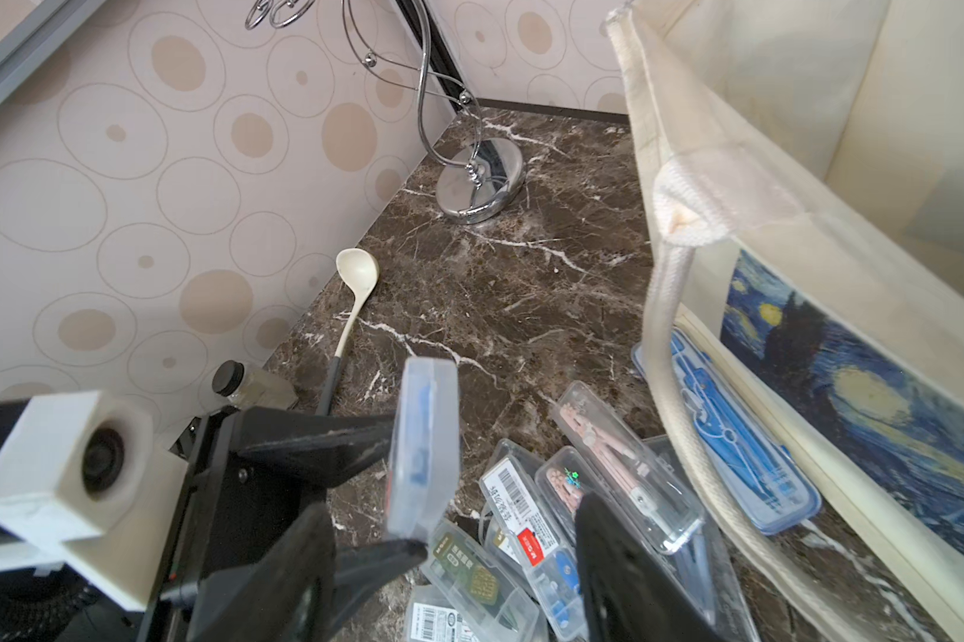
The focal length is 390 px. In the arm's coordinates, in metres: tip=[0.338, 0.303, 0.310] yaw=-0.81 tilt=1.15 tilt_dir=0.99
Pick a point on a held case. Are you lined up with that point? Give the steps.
Held case: pixel (422, 444)
Spot straight below the gripper: (625, 577)
Offset right in the image ≈ -0.012 m
Offset up in the image ≈ 0.019 m
Image right, in the arm's axes = (cos(yaw), sin(yaw)) = (cos(-0.81), sin(-0.81)) = (0.689, -0.724)
Image up, in the arm's axes = (-sin(yaw), cos(yaw)) = (0.724, 0.689)
Move = offset right × image right + offset up × image up = -0.012 × (0.689, -0.724) + 0.019 × (0.724, 0.689) = (0.005, 0.022) m
Target = tip + move = (0.338, 0.303) + (0.005, 0.022) = (0.343, 0.325) m
Distance to move = √(0.005² + 0.022²) = 0.023 m
Lined up (within 0.02 m)? 0.023 ≥ 0.02, so no
